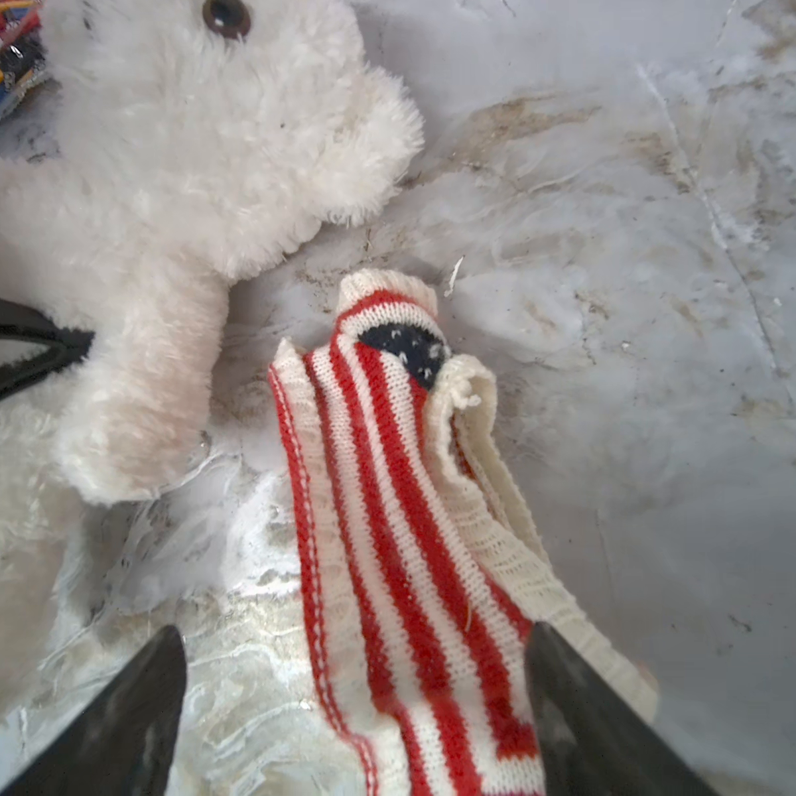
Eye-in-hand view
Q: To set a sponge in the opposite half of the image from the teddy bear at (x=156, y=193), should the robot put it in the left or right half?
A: right
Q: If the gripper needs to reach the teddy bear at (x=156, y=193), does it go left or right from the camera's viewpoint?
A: left
